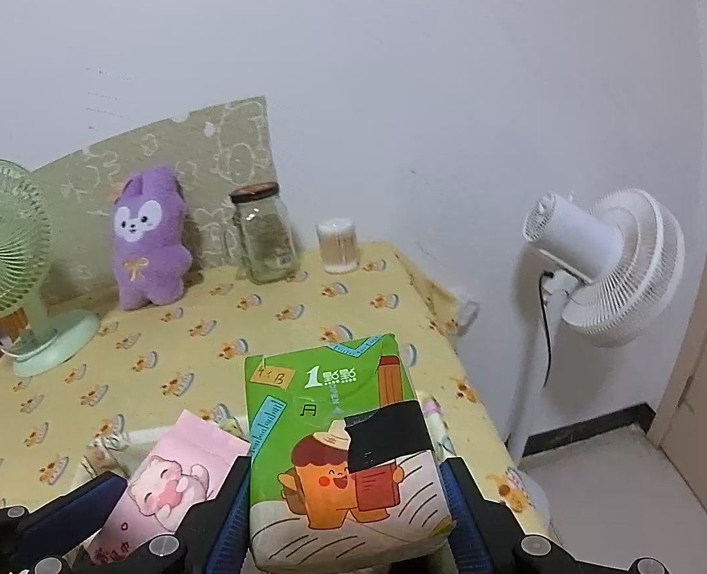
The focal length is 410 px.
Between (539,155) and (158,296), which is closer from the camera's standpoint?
(158,296)

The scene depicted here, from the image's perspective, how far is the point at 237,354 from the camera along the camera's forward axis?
0.431 m

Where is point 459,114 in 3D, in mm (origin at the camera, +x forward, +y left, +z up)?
(645, -179, 304)

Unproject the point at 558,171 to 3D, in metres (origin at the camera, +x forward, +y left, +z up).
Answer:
(0.704, -0.394, 0.241)

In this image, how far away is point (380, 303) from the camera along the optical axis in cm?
49.9

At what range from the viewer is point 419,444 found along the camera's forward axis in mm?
104

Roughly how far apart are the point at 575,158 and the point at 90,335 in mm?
911

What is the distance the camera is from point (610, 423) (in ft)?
3.492

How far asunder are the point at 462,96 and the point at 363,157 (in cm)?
20.5

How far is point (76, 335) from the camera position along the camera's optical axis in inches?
20.19

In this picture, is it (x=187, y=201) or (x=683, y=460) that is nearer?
(x=187, y=201)

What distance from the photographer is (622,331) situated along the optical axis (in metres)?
0.531

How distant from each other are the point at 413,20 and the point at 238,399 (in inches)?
24.71

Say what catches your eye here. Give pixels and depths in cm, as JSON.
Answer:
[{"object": "green tissue pack", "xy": [339, 451], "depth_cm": 10.3}, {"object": "white floor fan", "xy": [610, 266], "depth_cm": 56.3}]

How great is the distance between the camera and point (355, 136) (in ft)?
2.111

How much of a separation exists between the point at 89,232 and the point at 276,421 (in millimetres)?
704

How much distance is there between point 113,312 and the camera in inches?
23.64

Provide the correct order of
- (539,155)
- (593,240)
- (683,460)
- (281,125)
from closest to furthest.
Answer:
(593,240), (281,125), (539,155), (683,460)
